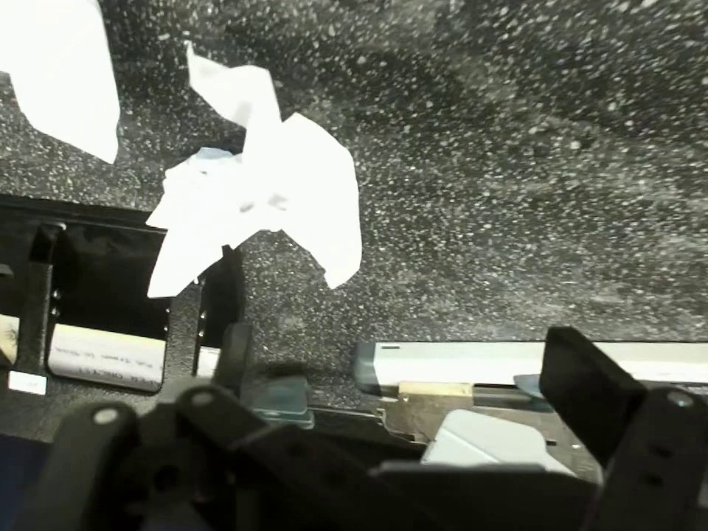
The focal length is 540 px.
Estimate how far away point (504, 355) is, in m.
0.43
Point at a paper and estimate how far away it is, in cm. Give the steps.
Location: (280, 186)
Opposite edges: (167, 171), (354, 171)
Size in the image = 354 - 167 = 187 px
Actual size: about 12.3 cm
Depth = focal length * actual size / size in the image = 540 * 12.3 / 187 = 35.5 cm
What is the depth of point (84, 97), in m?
0.27
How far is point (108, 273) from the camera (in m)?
0.41
